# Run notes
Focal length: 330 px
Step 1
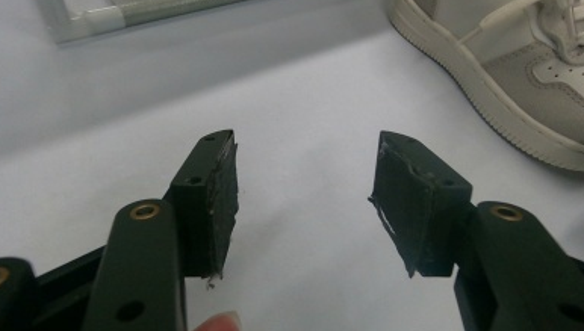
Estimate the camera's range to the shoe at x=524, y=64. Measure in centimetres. 17.4
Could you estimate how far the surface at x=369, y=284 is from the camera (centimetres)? 13.4
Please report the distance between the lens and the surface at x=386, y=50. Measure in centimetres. 21.3
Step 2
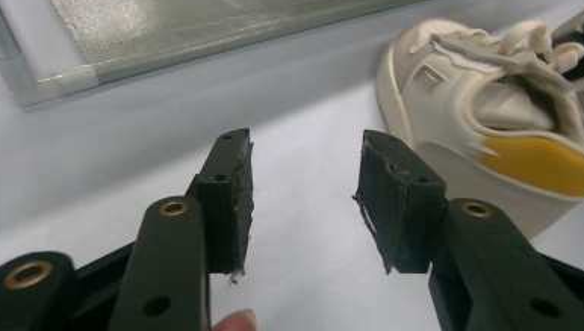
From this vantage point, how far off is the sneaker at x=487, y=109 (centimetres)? 15.1
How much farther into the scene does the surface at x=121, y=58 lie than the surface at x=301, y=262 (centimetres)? 3.2
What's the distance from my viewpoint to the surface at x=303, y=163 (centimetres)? 17.2
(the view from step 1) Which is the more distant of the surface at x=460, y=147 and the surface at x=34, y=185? surface at x=460, y=147
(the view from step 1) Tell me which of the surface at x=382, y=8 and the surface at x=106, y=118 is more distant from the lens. surface at x=382, y=8
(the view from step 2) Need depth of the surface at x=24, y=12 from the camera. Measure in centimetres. 18.0
